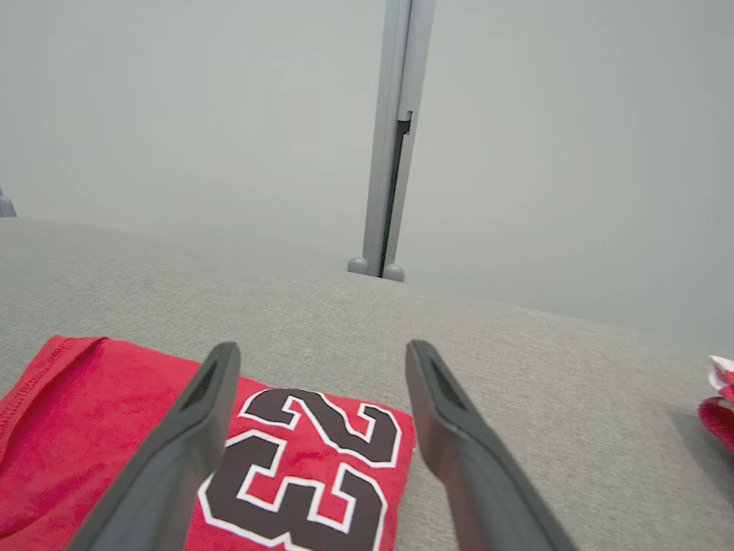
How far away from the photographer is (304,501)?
16.0cm

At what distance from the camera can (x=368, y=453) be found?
188 millimetres

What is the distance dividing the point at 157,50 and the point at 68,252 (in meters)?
0.503

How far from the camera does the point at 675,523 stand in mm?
224

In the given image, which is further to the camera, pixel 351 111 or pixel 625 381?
pixel 351 111

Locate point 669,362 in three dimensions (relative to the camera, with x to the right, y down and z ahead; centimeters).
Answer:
(26.2, 7.7, 38.3)

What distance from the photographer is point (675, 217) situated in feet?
2.257

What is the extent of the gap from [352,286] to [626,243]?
51.4 centimetres

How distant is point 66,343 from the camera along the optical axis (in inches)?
9.01

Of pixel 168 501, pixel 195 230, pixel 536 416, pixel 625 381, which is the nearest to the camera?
pixel 168 501

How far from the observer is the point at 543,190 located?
71.5 centimetres

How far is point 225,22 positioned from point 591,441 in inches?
31.27

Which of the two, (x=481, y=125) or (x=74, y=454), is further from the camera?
(x=481, y=125)

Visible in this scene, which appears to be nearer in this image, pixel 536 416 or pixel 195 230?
pixel 536 416

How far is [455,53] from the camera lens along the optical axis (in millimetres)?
666

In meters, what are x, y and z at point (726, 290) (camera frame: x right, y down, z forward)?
(0.567, 0.026, 0.712)

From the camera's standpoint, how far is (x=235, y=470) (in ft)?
0.550

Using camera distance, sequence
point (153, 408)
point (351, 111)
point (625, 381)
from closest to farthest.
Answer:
point (153, 408)
point (625, 381)
point (351, 111)

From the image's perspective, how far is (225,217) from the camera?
2.861ft

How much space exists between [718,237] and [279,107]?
73.0 cm

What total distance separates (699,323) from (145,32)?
109.3 cm

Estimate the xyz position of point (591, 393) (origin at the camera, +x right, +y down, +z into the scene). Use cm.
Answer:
(16.4, 8.8, 31.9)

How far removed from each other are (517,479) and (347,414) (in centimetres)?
14.5
